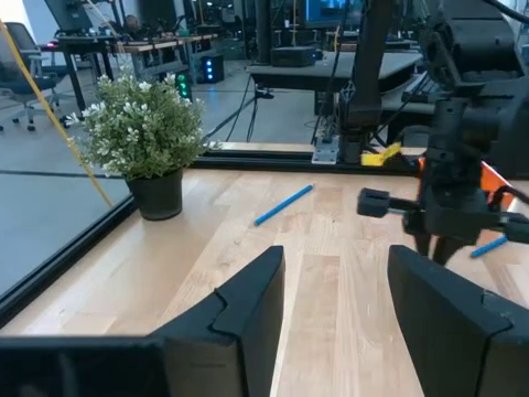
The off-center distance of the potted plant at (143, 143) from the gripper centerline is twenty-three centimetres to the left.
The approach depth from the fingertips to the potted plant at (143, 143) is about thirty-seven centimetres.
